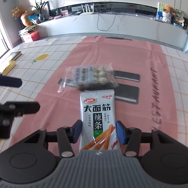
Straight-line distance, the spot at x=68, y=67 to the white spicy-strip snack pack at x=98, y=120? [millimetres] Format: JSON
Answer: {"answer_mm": 183}
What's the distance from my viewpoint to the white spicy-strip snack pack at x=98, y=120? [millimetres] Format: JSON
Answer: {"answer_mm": 140}
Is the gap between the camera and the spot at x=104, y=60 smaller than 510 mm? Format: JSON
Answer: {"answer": true}
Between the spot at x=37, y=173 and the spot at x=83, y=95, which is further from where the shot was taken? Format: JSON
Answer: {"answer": "spot at x=83, y=95"}
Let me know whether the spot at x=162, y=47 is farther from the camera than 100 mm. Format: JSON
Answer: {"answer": true}
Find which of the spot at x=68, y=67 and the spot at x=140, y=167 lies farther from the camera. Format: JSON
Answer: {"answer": "spot at x=68, y=67"}
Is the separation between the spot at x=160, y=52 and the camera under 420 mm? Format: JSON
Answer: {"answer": true}
